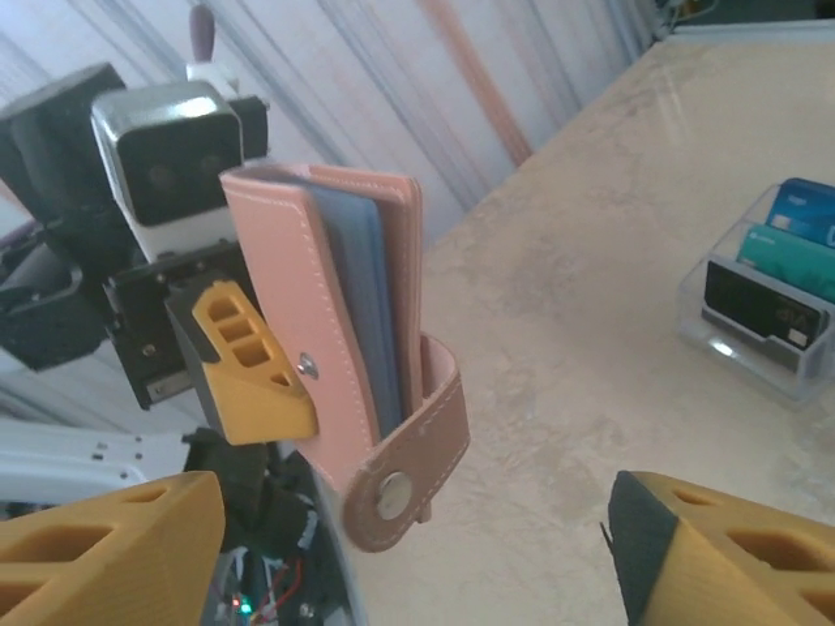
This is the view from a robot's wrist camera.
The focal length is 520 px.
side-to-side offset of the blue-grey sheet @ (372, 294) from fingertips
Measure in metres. 0.011 m to the left
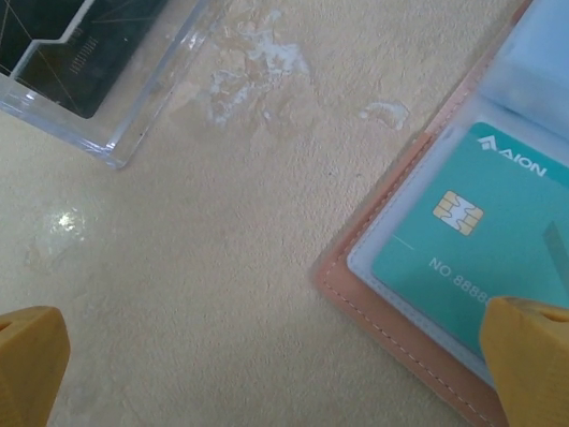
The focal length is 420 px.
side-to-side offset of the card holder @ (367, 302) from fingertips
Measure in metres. 0.029 m to the right
